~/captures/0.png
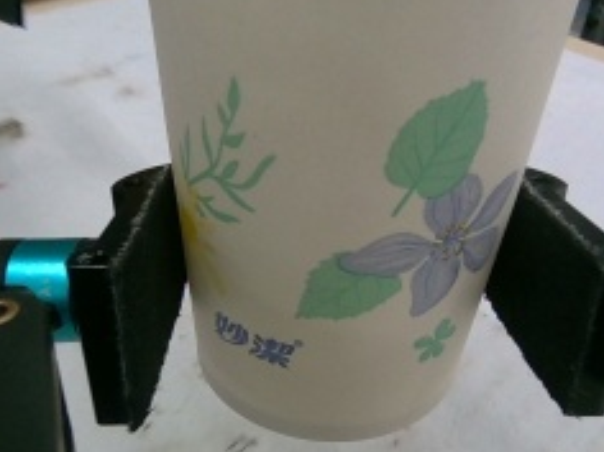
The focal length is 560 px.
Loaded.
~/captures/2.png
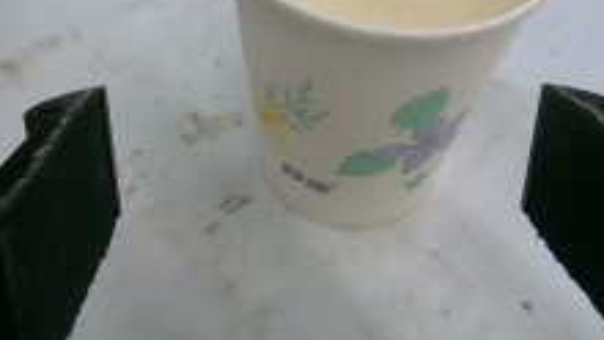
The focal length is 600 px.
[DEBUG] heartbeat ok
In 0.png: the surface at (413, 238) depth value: 7.8 cm
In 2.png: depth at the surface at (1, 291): 6.8 cm
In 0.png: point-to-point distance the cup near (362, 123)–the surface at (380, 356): 3.9 cm
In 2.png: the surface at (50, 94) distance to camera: 19.4 cm
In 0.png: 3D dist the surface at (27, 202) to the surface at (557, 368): 24.6 cm
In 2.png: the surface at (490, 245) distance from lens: 16.9 cm
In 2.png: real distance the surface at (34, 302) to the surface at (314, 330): 9.0 cm
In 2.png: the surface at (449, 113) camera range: 12.8 cm
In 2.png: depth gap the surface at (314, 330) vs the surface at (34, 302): 7.9 cm
